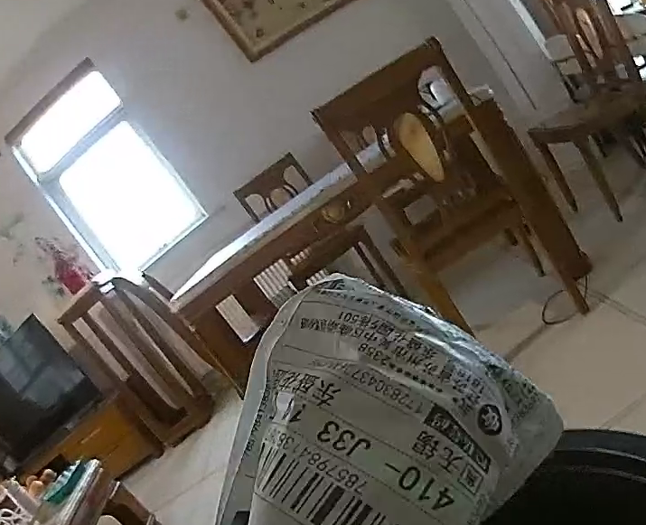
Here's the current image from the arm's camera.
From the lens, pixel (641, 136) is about 2.44 m away.
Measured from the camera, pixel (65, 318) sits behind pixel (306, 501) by 2.96 m.
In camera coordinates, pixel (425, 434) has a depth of 0.10 m.
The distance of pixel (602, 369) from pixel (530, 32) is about 2.25 m.
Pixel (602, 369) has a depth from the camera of 1.36 m.
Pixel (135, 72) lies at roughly 3.29 m from the camera.
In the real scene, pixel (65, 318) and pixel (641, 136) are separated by 3.29 m, point to point.
